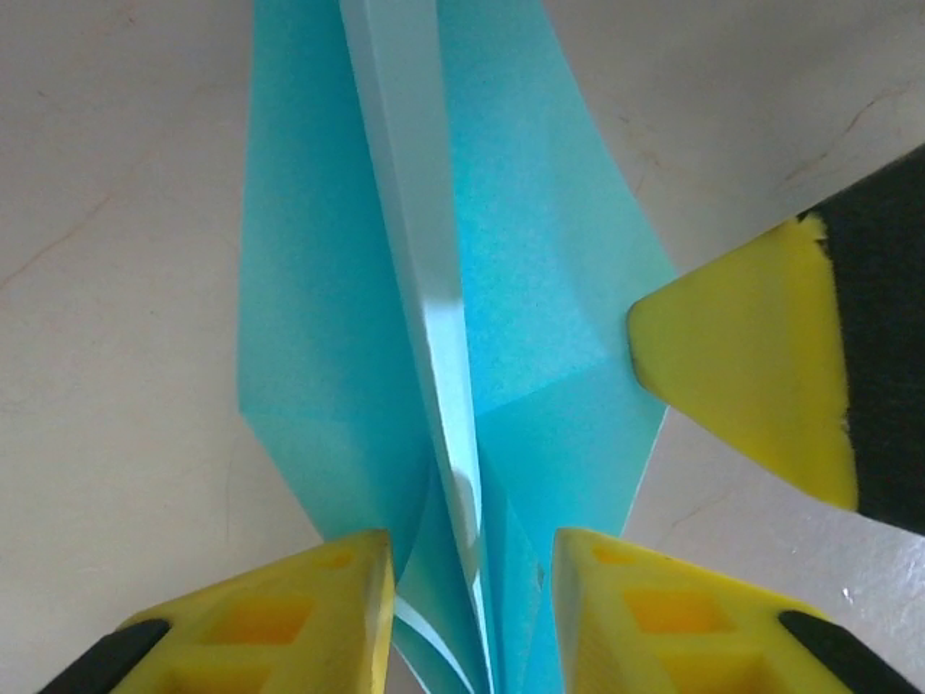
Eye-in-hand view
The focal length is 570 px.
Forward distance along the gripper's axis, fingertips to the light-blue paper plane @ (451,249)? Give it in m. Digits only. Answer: 0.051
